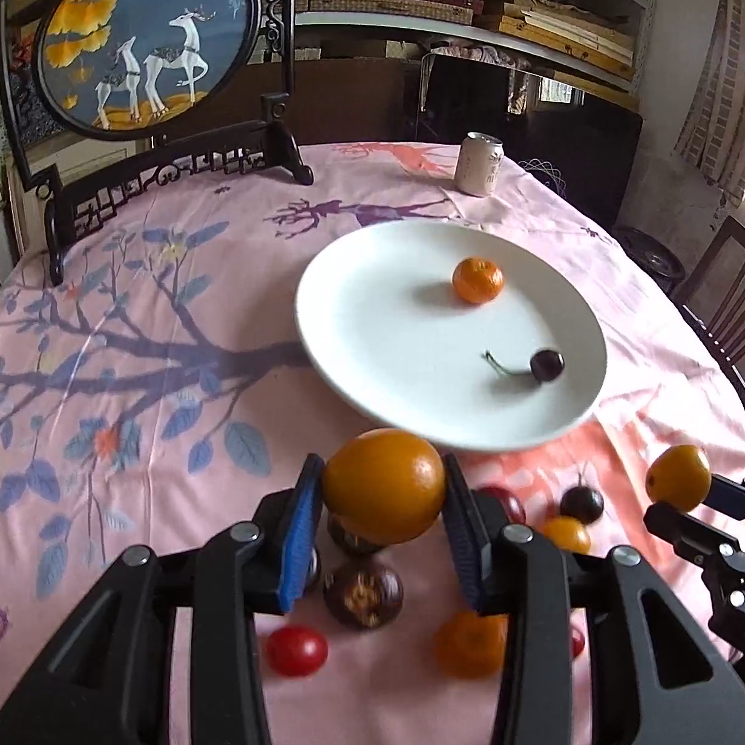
<question>To crop the drink can at (478, 162) out of the photo while keeping the tangerine at (384, 485), which edge should you trim from: top or bottom?
A) top
B) bottom</question>
<answer>A</answer>
<question>If a waterline drawn on the image rose steadily from its bottom edge, which of the tangerine at (384, 485) or the drink can at (478, 162) would it reach last?
A) the tangerine
B) the drink can</question>
<answer>B</answer>
<question>Moving the drink can at (478, 162) and the tangerine at (384, 485) only sideways so that one eclipses the other as seen from the camera, which does the eclipsing, the drink can at (478, 162) or the tangerine at (384, 485)?
A) the tangerine
B) the drink can</question>
<answer>A</answer>
